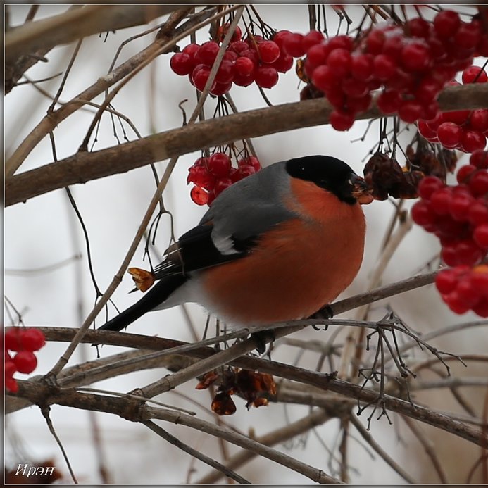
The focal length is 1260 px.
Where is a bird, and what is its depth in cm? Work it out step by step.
Position in the image: (266, 246)
Opposite edges: (98, 327), (367, 194)
Size in the image = √((367 − 98)² + (327 − 194)²) = 300 px
True size ≈ 14.8 cm
Depth = focal length × true size / size in the image = 1260 × 14.8 / 300 = 62.2 cm
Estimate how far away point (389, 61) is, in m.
0.37
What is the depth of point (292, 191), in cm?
65.5
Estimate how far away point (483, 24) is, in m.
0.37
